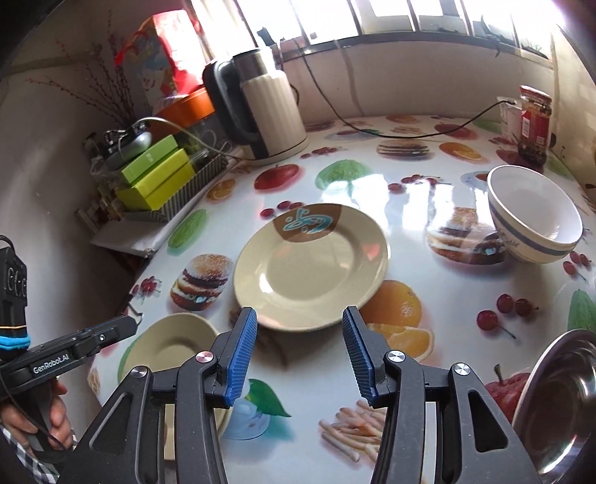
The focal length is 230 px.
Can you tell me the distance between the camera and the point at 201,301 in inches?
9.43

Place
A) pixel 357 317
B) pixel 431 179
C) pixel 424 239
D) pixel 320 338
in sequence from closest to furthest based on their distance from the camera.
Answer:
pixel 357 317 → pixel 320 338 → pixel 424 239 → pixel 431 179

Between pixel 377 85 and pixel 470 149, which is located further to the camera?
pixel 377 85

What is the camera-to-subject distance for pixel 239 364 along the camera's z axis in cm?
7.8

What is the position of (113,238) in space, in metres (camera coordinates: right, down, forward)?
(-0.571, -0.045, 0.543)

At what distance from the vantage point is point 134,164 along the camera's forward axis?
0.387m

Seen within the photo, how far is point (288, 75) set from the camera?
477 millimetres

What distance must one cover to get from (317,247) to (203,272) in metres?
0.150

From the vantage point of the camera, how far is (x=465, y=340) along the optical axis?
0.127 metres

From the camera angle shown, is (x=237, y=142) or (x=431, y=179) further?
(x=237, y=142)

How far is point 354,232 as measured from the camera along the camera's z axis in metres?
0.217

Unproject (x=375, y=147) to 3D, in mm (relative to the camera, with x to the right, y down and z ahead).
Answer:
(136, -185, 356)

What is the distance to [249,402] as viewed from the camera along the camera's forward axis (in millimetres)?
150

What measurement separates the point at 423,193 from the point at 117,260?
3.838 feet

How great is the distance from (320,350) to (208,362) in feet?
0.367

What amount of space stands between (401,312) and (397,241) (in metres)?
0.076

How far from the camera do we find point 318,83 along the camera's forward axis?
1.557 ft
